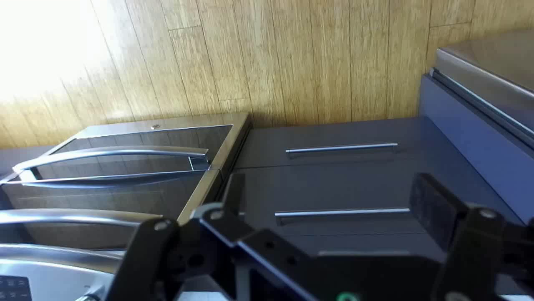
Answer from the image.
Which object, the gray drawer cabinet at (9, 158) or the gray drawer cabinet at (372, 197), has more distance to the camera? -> The gray drawer cabinet at (9, 158)
